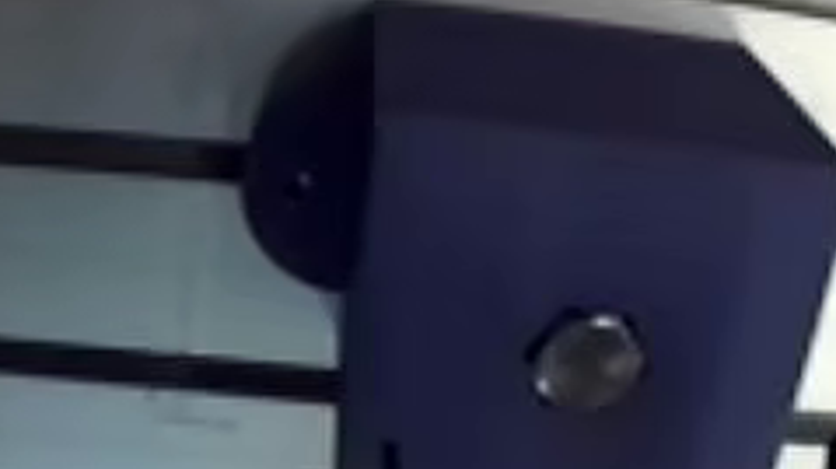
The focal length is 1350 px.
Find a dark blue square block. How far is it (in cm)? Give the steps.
Position in the image: (613, 176)
Edges: (359, 264), (819, 307)
Size in the image = √((819 - 359)² + (307 - 264)²) = 462 px
Actual size ≈ 7.4 cm
Distance = focal length · actual size / size in the image = 1350 · 7.4 / 462 = 21.6 cm
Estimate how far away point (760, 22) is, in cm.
25.6
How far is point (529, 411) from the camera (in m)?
0.216
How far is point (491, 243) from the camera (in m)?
0.202
